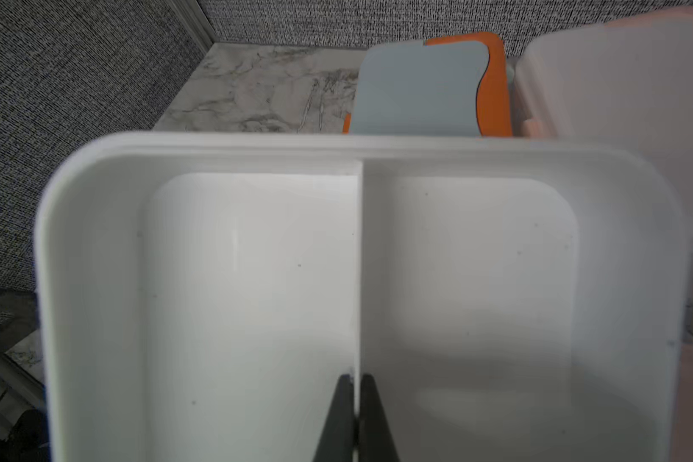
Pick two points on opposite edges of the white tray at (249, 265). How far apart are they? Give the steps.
Real span: about 17.1 cm
Edge pixels: (41, 314), (682, 312)
Apparent span = sqrt((682 - 41)^2 + (314 - 312)^2) = 641 px
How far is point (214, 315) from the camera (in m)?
0.098
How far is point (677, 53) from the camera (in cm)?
24.3
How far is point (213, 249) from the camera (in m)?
0.097
